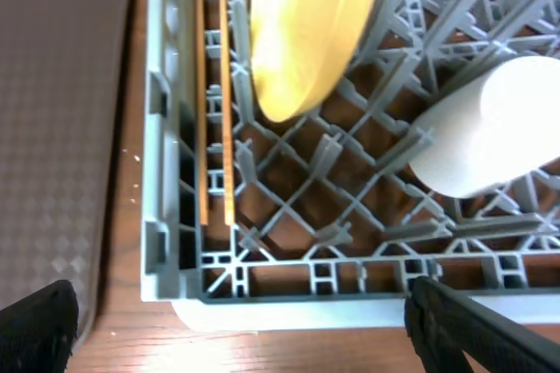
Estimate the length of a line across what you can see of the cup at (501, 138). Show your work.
Actual size ~ 6.2 cm
Edges: (473, 80), (520, 176)
Size in the image = sqrt((520 - 473)**2 + (176 - 80)**2) = 107 px
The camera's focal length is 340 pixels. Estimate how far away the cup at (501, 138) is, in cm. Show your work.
Distance = focal length * actual size / size in the image = 340 * 6.2 / 107 = 19.7 cm
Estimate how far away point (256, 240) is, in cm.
26.2
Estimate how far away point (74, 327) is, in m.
0.093
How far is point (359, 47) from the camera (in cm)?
29.0
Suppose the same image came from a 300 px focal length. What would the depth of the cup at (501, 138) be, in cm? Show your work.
Distance = focal length * actual size / size in the image = 300 * 6.2 / 107 = 17.4 cm
